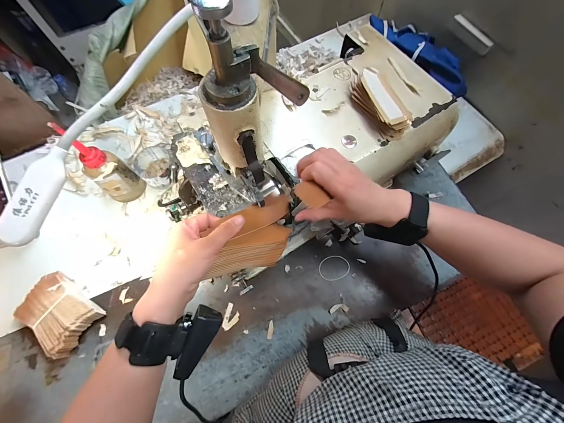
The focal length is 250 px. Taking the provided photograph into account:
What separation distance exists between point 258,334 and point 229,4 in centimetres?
42.6

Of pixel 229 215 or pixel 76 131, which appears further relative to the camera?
pixel 229 215

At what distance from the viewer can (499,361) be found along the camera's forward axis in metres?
0.562

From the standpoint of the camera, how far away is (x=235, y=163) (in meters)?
0.273

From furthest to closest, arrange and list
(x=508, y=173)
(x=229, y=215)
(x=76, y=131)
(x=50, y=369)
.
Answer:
1. (x=508, y=173)
2. (x=50, y=369)
3. (x=229, y=215)
4. (x=76, y=131)

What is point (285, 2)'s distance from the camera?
2.969 ft

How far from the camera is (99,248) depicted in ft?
1.477

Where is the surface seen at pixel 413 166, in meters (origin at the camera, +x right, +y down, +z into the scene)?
(0.243, -0.083, 0.455)

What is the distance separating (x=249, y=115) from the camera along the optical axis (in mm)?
214

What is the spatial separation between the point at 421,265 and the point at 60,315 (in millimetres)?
600

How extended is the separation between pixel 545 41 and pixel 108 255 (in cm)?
83.8

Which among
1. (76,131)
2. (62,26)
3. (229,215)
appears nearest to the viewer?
(76,131)

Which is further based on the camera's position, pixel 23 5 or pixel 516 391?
pixel 23 5

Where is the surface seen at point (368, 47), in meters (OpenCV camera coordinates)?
(0.161, -0.303, 0.458)

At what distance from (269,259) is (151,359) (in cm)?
15.2

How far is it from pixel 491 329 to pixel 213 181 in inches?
27.76

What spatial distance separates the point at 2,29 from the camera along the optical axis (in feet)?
3.879

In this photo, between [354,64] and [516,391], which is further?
[354,64]

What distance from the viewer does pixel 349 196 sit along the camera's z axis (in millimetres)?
297

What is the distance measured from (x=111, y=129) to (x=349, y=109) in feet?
1.618

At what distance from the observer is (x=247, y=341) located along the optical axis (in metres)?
0.411

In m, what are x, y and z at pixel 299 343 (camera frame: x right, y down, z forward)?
(0.029, 0.220, 0.413)

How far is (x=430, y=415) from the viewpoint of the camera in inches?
6.60
